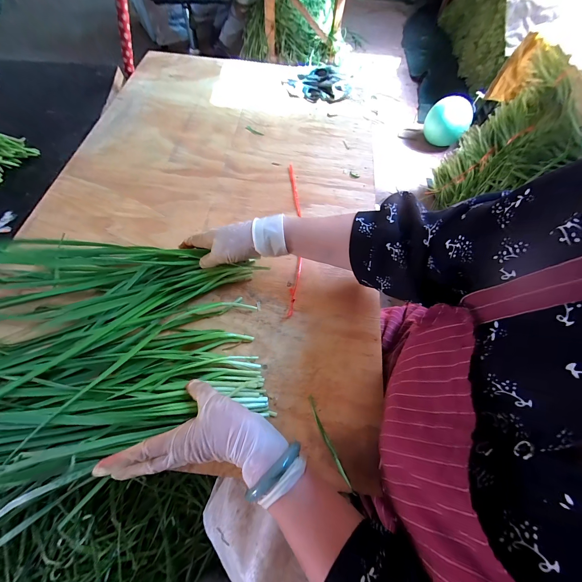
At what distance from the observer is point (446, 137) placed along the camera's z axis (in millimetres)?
1395

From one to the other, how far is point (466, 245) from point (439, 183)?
122.2 cm

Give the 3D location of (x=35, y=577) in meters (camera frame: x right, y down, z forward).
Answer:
(-0.511, 0.574, 0.503)

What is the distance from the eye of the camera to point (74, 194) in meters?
0.467

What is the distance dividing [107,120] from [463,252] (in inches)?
29.17

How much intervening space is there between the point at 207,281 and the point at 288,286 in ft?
0.405

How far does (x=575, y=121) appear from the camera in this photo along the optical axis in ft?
2.000

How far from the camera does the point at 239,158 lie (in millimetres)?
525

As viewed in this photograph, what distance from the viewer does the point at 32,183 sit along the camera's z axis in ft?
1.646

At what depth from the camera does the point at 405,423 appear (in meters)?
0.212

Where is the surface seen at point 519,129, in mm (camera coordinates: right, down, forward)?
(693, -491, 763)

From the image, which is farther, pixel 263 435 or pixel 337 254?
pixel 337 254

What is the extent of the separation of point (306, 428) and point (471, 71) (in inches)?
104.69

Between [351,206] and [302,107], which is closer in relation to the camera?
[351,206]

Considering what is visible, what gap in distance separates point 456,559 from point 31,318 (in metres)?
0.524

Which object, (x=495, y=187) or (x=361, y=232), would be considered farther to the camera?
(x=495, y=187)

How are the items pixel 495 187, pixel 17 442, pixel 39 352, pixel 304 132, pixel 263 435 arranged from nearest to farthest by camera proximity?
pixel 263 435 → pixel 17 442 → pixel 39 352 → pixel 304 132 → pixel 495 187

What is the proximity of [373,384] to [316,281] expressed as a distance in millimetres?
173

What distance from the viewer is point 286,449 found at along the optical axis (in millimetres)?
251

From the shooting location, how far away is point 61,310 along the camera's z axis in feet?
1.165

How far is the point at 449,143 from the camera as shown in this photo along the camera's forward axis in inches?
56.10

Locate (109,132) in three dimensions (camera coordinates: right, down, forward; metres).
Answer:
(-0.392, -0.343, 0.543)

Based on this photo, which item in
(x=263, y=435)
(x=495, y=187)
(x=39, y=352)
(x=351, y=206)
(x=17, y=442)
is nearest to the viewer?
(x=263, y=435)
